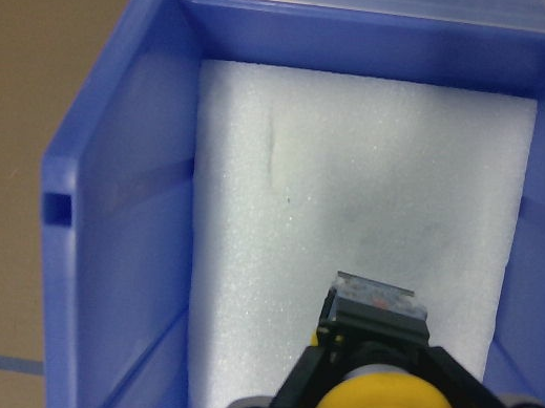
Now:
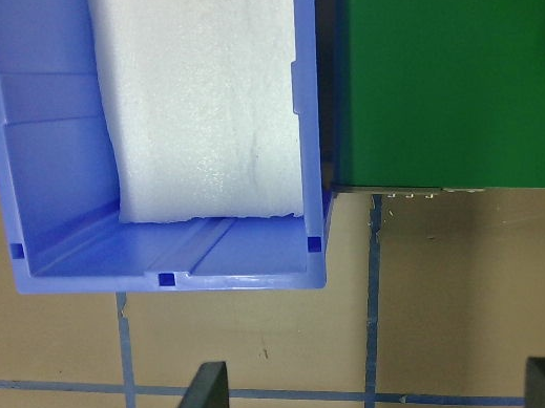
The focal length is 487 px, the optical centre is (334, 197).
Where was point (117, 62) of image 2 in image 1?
[221, 300]
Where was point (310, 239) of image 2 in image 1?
out of view
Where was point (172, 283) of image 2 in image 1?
out of view
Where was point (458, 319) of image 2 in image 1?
out of view
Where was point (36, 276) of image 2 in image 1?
out of view
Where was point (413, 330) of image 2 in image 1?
out of view
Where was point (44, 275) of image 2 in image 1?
out of view
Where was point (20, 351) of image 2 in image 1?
out of view
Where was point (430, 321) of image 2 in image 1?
out of view
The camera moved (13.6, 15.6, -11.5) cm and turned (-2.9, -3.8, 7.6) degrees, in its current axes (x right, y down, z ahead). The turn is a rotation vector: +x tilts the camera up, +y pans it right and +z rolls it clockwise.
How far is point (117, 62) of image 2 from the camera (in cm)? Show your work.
Match in image 1: (221, 300)
Lens distortion: small
With the camera's turn undone = (221, 300) rotated by (2.9, 3.8, -7.6) degrees = (268, 285)
Shift in y = 285 − 62 = 223 px
Pixels from centre = 285 − 197 = 88 px
Depth = (focal length × move down − pixels from centre × move ahead) / shift = (487 × 15.6 − 88 × (-11.5)) / 223 = (7597.2 − (-1012)) / 223 = 8609.2 / 223 = 38.6 cm
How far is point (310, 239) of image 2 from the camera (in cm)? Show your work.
Match in image 1: out of view, so can't triangulate
Depth by eye ≈ 30.1 cm
